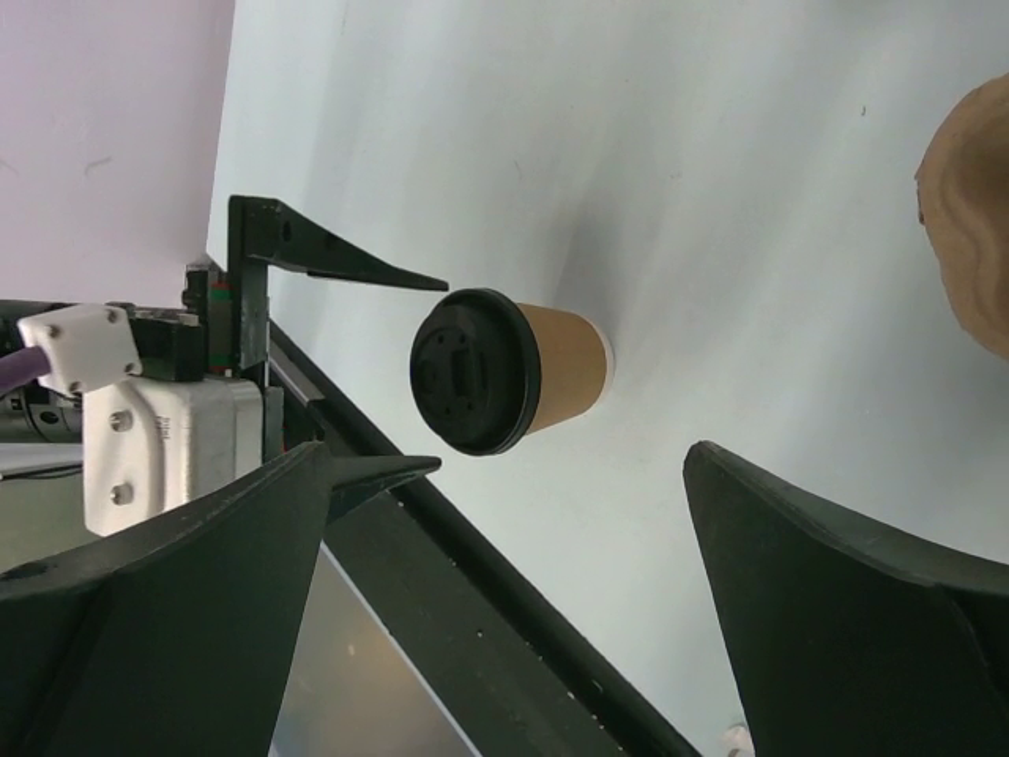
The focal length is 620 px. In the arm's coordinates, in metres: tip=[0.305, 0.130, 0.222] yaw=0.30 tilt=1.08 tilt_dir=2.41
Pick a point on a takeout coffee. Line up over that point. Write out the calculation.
Takeout coffee: at (514, 372)
Going straight down, the gripper lands at: (801, 406)
Offset right in the image ≈ -0.101 m
Offset up in the image ≈ 0.016 m
Image right, in the arm's axes = (cos(yaw), sin(yaw)) = (cos(0.30), sin(0.30)) = (0.955, 0.296)
Image up, in the arm's axes = (-sin(yaw), cos(yaw)) = (-0.296, 0.955)
Move = offset right · image right + offset up · image up = -0.101 · (0.955, 0.296) + 0.016 · (-0.296, 0.955) = (-0.101, -0.015) m
New position = tip + move = (0.305, 0.130) + (-0.101, -0.015) = (0.204, 0.115) m
Distance to move = √((-0.101)² + (-0.015)²) = 0.102 m
Lined up before moving (within 0.02 m)? 0.102 ≥ 0.02, so no
